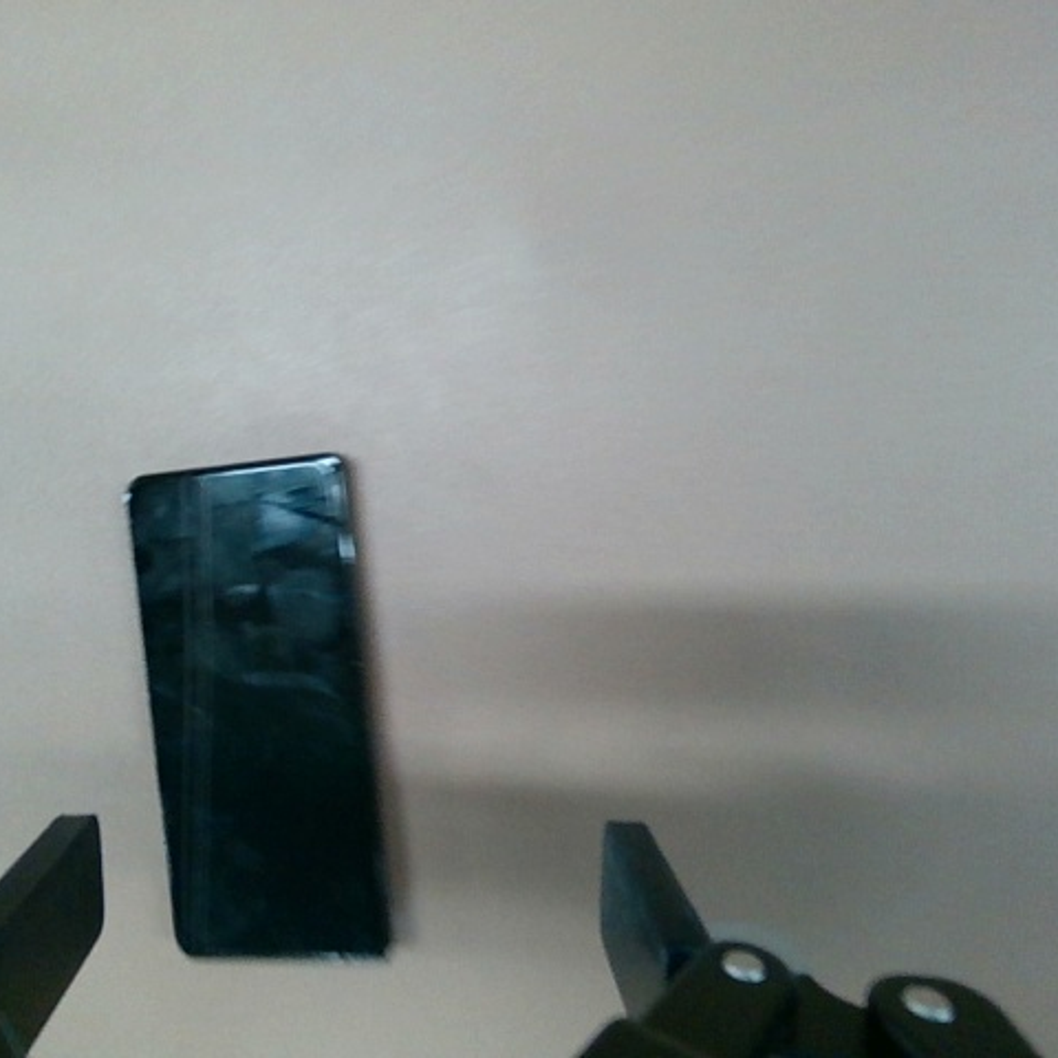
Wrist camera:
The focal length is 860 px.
the glossy black phone broader than 20 centimeters
Return a boolean. False
i need the depth for the glossy black phone Estimated at 27.3 centimeters.
If you measured the glossy black phone with a tape, what would you get along its longest side? About 16.1 centimeters.
